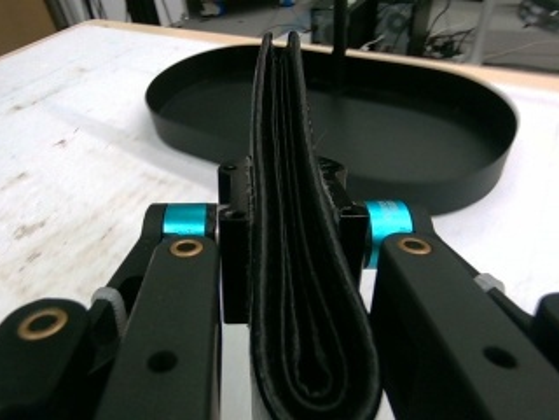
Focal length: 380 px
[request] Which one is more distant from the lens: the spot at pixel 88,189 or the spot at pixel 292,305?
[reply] spot at pixel 88,189
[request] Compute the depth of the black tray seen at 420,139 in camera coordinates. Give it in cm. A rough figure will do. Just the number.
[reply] 30
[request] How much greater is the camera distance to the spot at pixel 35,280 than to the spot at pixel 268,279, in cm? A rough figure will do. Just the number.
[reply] 14
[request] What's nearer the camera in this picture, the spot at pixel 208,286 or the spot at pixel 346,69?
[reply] spot at pixel 208,286
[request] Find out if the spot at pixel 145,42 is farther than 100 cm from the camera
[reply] No.
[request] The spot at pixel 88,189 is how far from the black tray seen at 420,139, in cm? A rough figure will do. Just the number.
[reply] 26
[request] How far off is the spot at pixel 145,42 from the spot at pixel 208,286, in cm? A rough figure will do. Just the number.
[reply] 54
